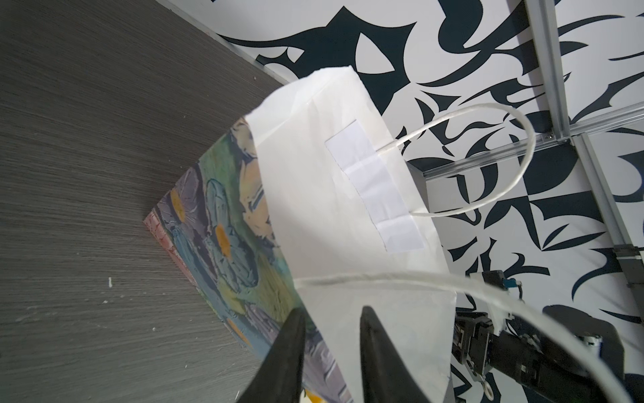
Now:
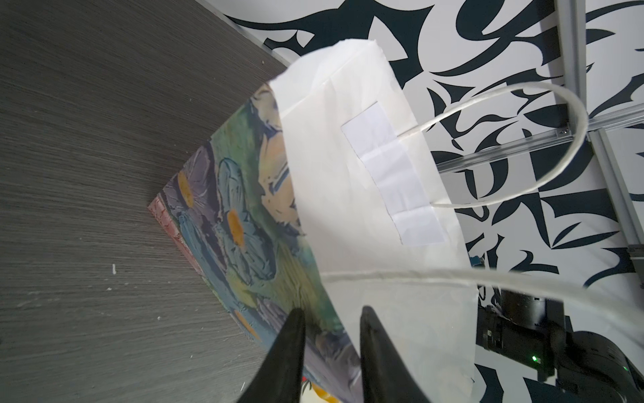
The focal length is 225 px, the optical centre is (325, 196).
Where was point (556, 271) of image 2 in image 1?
[548, 273]
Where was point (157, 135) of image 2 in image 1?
[152, 152]
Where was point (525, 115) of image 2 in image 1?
[511, 121]
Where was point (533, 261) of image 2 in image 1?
[525, 263]
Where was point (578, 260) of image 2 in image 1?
[567, 261]
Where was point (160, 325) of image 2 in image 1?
[155, 336]
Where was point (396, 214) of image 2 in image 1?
[379, 223]
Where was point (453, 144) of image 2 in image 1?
[444, 150]
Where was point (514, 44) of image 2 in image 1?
[494, 56]
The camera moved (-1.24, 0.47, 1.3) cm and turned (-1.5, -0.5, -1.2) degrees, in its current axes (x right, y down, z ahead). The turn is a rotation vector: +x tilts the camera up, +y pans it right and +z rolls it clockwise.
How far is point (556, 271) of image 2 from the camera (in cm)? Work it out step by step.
In image 1: (548, 273)
Lens distortion: small
Without the rotation = (548, 273) rotated by (1.5, 0.5, 1.2) degrees = (548, 272)
Parallax in x = 548 - 556 = -8 px, too small to triangulate
Depth ~ 63.7 cm
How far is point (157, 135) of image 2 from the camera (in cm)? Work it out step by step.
In image 1: (152, 152)
Lens distortion: small
Without the rotation = (152, 152) rotated by (1.5, 0.5, 1.2) degrees = (155, 143)
Parallax in y = 143 - 135 = 8 px, too small to triangulate
Depth ~ 28.4 cm
